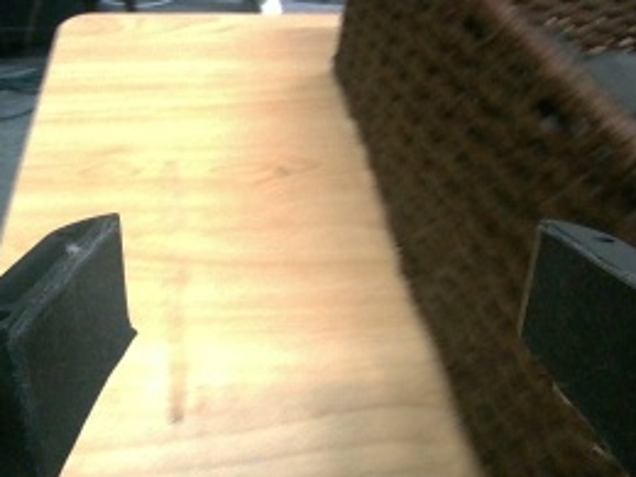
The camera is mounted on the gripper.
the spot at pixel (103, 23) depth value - 38.9 cm
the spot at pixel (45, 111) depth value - 30.5 cm
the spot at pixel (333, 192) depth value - 28.9 cm
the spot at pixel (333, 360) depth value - 21.8 cm
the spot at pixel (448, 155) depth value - 21.6 cm
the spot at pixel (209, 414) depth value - 19.5 cm
